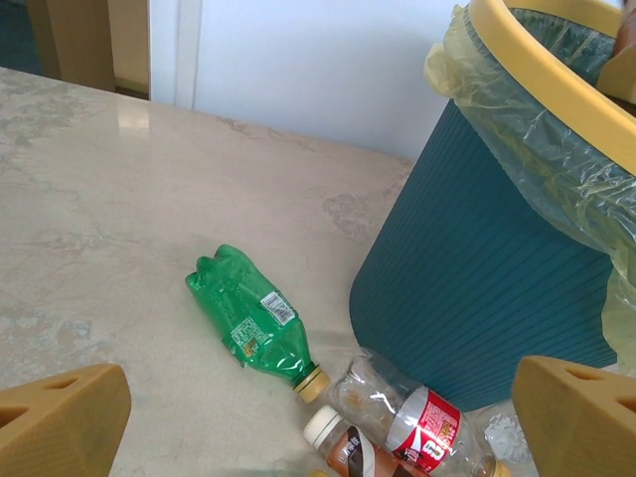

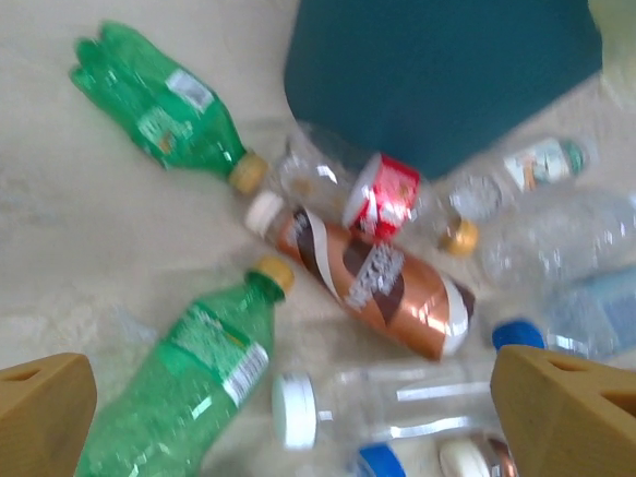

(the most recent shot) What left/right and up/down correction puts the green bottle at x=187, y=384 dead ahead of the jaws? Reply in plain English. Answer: It needs 5.2 centimetres to the left and 10.4 centimetres down.
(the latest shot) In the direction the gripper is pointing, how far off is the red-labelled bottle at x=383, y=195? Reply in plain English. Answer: The red-labelled bottle at x=383, y=195 is 19.9 centimetres ahead.
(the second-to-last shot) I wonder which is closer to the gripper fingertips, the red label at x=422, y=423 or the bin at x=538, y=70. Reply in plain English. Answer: Pretty sure it's the bin.
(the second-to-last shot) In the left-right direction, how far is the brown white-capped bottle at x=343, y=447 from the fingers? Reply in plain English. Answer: Best guess: 2.1 centimetres to the right.
